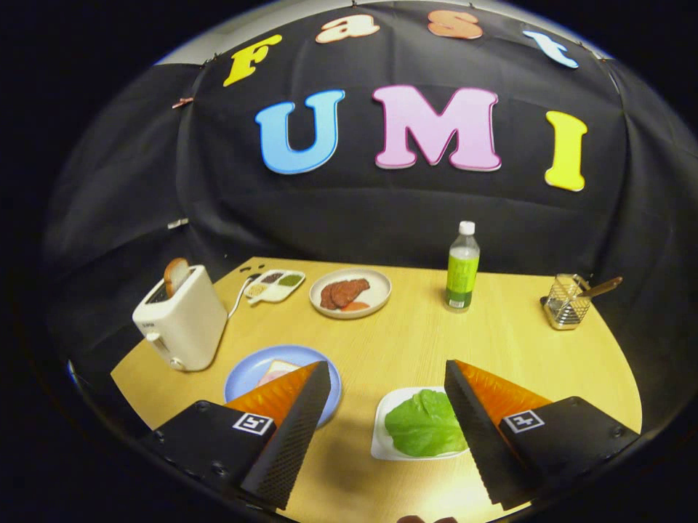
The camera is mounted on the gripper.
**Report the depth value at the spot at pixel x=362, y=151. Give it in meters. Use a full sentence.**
The spot at pixel x=362, y=151 sits 0.628 metres from the camera.

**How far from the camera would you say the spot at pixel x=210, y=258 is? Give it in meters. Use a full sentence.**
The photo places the spot at pixel x=210, y=258 at a depth of 1.074 metres.

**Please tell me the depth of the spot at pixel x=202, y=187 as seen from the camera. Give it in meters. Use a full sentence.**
By my estimate, the spot at pixel x=202, y=187 is 0.924 metres from the camera.

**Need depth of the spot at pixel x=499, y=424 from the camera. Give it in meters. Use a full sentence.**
The distance from the camera to the spot at pixel x=499, y=424 comes out to 0.056 metres.

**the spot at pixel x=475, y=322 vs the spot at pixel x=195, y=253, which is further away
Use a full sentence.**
Of the spot at pixel x=475, y=322 and the spot at pixel x=195, y=253, the more remote from the camera is the spot at pixel x=195, y=253.

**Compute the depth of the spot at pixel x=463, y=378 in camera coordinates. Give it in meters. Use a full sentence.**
The spot at pixel x=463, y=378 is at a depth of 0.103 metres.

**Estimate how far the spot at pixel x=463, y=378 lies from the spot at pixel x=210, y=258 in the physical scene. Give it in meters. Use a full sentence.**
The straight-line distance between the spot at pixel x=210, y=258 and the spot at pixel x=463, y=378 is 1.245 metres.

